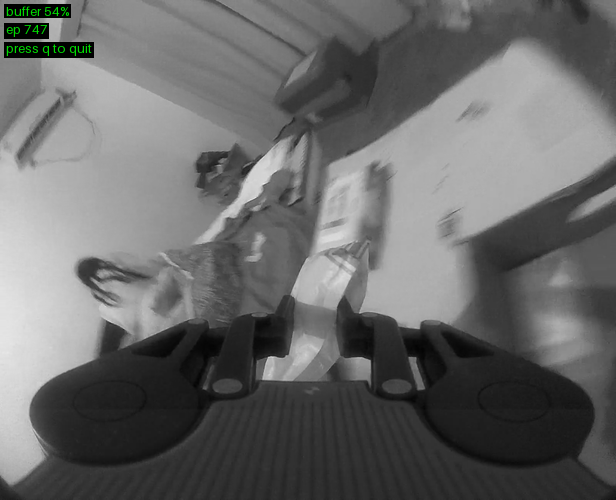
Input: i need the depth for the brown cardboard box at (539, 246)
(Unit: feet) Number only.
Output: 0.7
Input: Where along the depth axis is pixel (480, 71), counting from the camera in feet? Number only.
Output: 1.2
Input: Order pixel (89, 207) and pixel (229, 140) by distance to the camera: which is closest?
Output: pixel (89, 207)
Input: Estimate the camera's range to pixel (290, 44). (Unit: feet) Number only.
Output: 6.3
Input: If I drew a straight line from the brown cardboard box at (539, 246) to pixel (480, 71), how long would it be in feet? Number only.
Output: 1.2
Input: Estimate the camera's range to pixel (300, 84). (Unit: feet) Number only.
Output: 5.3
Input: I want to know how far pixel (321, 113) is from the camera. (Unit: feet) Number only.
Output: 6.0
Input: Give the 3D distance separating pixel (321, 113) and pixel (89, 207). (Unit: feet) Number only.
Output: 7.1
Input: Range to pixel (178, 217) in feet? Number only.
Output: 8.8
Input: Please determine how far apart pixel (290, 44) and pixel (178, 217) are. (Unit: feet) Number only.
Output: 6.3
